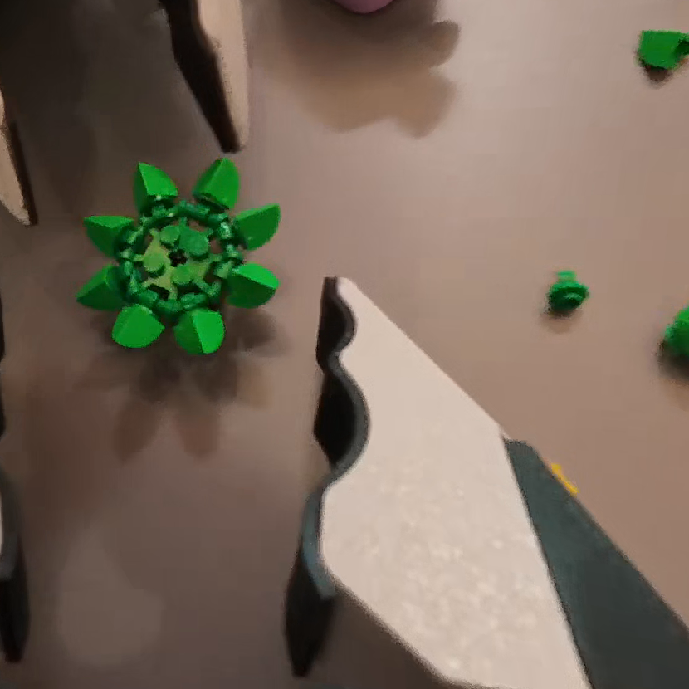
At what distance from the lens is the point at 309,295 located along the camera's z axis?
0.551 ft

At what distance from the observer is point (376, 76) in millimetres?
189

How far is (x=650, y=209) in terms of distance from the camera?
0.571 feet

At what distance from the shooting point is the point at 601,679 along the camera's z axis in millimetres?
71

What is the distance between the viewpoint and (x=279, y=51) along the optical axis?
0.193m

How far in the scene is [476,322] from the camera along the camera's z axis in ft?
0.543

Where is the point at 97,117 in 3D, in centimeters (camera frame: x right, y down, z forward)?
(-7.4, -6.9, 18.8)

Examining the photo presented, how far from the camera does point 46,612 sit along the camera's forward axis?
14.3 centimetres

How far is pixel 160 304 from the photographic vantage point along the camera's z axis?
0.144 m

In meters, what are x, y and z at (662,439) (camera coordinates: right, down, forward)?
(0.059, 0.018, 0.157)

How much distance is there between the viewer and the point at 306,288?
0.169m
